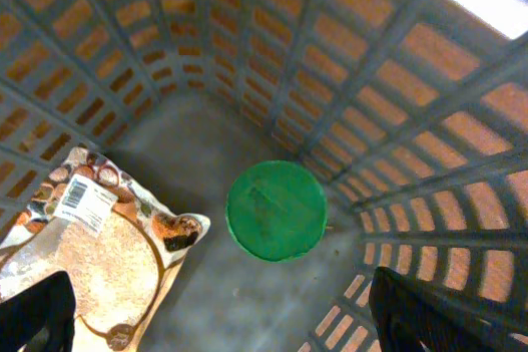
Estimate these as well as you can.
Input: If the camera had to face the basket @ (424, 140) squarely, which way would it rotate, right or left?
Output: right
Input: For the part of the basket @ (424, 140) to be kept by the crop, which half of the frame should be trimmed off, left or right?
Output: left
